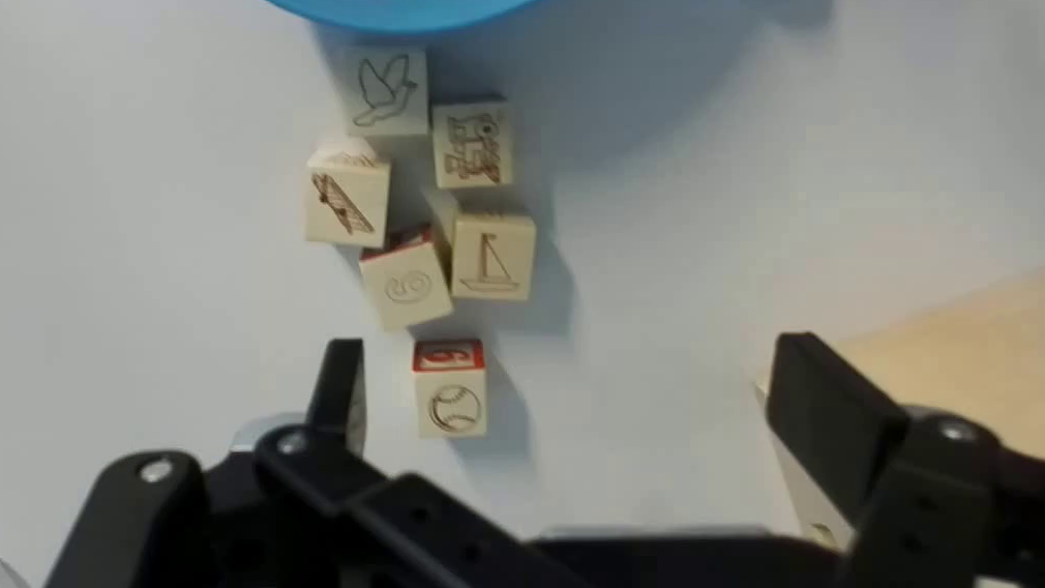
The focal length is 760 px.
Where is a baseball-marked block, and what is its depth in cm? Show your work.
Location: (453, 406)
Endpoints: (449, 340), (449, 437)
Span in pixels = 437 - 340 = 97 px
Physical span: about 4.0 cm
Distance = focal length * physical span / span in pixels = 760 * 4.0 / 97 = 31.3 cm
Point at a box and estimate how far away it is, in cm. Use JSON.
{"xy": [993, 348], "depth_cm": 32.2}
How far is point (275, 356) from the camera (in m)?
0.337
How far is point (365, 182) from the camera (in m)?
0.278
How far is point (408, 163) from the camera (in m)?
0.306
